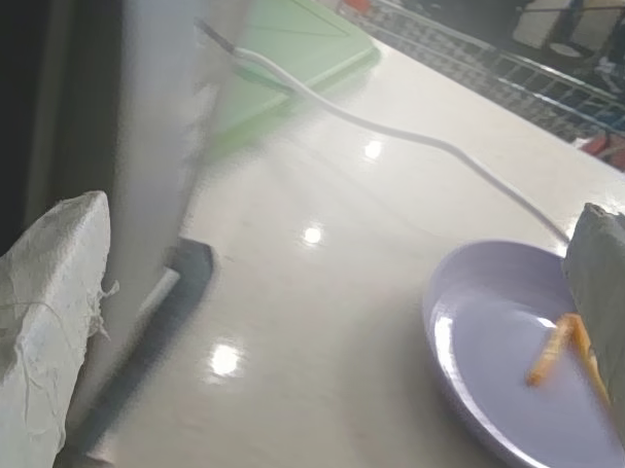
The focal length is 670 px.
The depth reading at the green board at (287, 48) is fifty-nine centimetres.
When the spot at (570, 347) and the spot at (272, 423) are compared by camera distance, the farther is the spot at (570, 347).
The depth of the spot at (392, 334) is forty-three centimetres.
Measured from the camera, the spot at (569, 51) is one hundred eight centimetres away.
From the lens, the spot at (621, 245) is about eleven centimetres away.
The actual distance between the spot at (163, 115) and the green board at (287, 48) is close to forty-seven centimetres.
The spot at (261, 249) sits forty-four centimetres from the camera.
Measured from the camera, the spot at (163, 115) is fifteen centimetres away.
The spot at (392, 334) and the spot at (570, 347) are fourteen centimetres apart.
